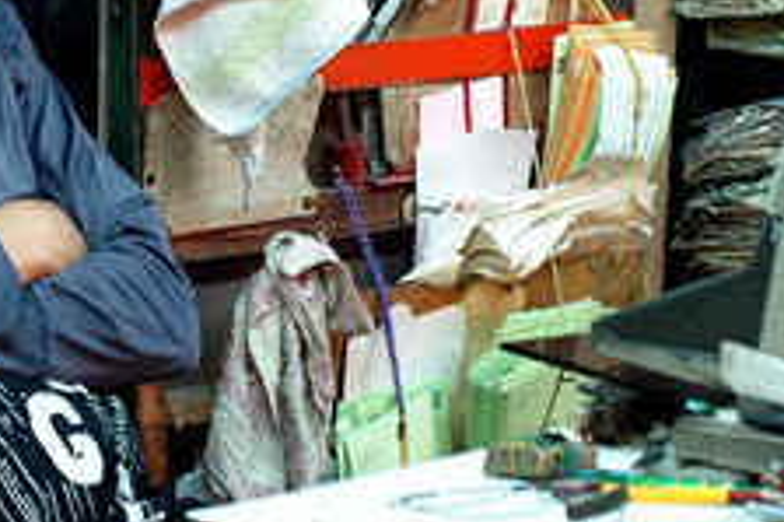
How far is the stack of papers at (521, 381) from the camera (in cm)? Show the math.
Edge pixels: (537, 308), (536, 438)
Physical span across the view ≈ 22.3 cm
Apparent span = √((537 − 536)² + (438 − 308)²) = 130 px
Focal length ≈ 2630 px
Distance from the camera = focal length × physical span ÷ apparent span = 2630 × 22.3 ÷ 130 = 451.1 cm
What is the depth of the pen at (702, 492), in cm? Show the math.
Edge pixels: (626, 492), (760, 496)
Physical span across the view ≈ 13.5 cm
Apparent span = √((760 − 626)² + (496 − 492)²) = 134 px
Distance from the camera = focal length × physical span ÷ apparent span = 2630 × 13.5 ÷ 134 = 265.0 cm
